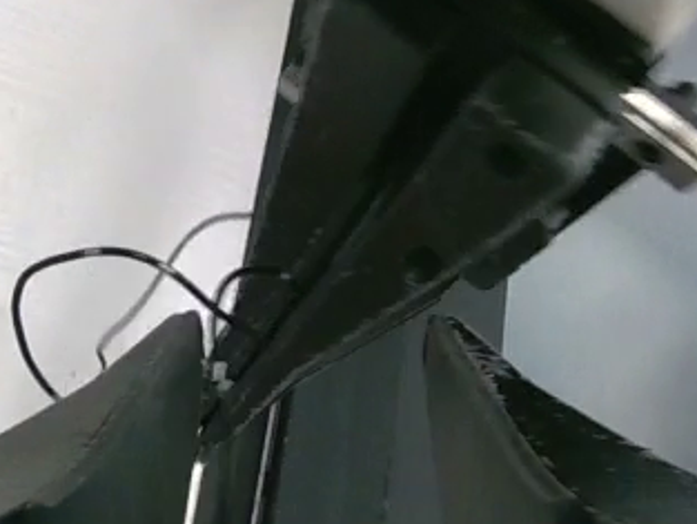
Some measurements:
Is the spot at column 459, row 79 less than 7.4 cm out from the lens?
No
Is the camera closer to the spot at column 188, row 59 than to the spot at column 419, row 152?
No
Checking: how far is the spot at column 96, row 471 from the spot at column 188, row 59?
About 40 cm
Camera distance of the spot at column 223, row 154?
About 46 cm
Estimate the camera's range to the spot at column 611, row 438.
About 9 cm
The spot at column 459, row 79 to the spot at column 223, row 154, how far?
About 32 cm
